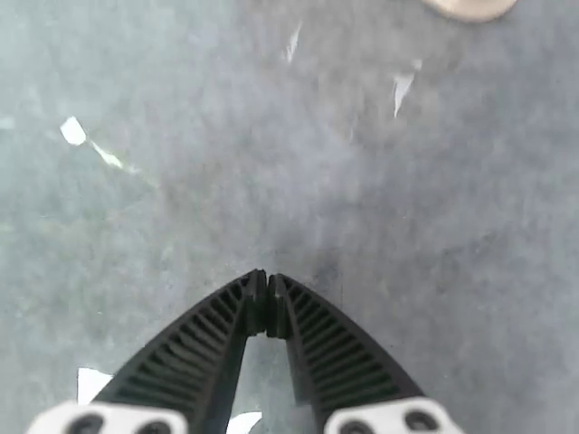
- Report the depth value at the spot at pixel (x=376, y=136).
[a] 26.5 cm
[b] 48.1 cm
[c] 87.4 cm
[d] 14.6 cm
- d
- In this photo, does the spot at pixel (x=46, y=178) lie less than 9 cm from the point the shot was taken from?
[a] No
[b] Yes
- a
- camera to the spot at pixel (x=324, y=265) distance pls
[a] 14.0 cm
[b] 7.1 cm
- a
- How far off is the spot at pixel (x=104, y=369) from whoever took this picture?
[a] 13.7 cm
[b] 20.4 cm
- a
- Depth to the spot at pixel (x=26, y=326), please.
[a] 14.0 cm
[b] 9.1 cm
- a
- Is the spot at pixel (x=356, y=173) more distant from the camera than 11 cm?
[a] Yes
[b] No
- a
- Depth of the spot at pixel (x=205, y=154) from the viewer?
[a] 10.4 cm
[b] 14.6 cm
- b
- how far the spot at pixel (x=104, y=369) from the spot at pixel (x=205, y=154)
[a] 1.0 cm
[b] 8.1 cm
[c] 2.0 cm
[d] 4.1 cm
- b
